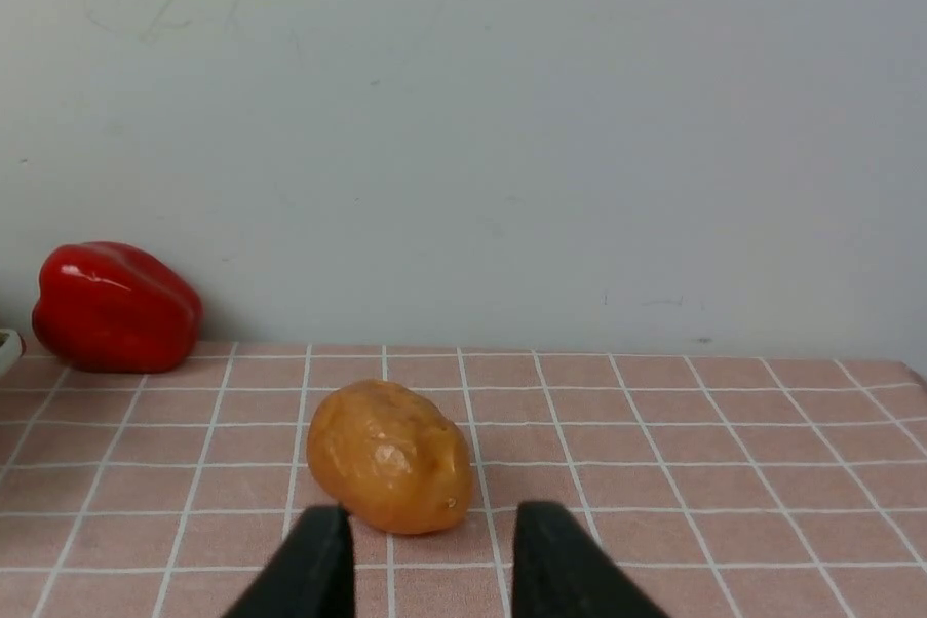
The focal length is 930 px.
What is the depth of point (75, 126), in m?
0.533
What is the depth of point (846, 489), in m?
0.428
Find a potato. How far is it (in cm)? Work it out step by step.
Pixel: (391, 455)
Opposite edges: (321, 400), (464, 517)
Apparent span = √((464 - 321)² + (517 - 400)²) = 185 px
Physical span ≈ 8.3 cm
Distance from the camera = focal length · physical span / apparent span = 930 · 8.3 / 185 = 41.7 cm
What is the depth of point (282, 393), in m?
0.522
